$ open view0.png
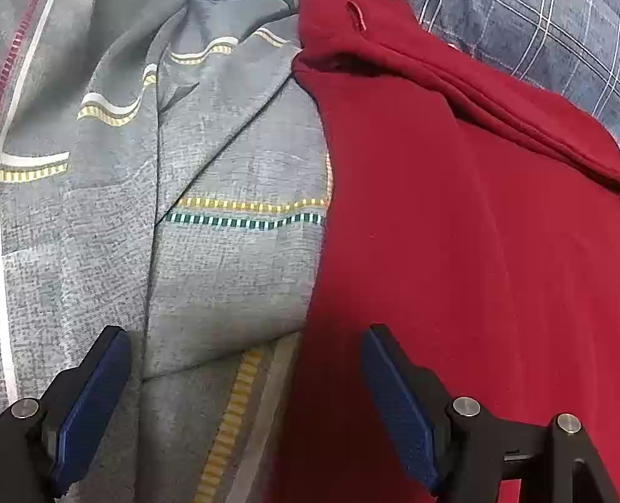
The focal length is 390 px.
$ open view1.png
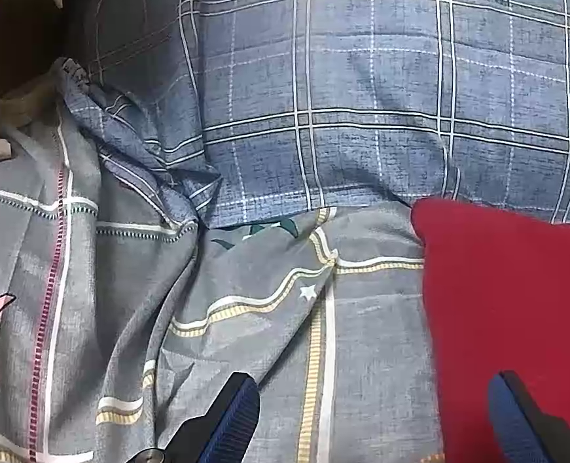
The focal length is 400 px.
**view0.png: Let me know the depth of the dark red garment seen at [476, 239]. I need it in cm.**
The dark red garment seen at [476, 239] sits about 16.8cm away.

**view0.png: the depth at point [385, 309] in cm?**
About 14.7cm.

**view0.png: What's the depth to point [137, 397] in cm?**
The depth is 11.2cm.

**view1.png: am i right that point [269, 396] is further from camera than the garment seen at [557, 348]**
yes

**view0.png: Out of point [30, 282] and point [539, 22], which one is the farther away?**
My answer is point [539, 22].

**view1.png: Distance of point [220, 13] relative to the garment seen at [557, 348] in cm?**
approx 46.7cm

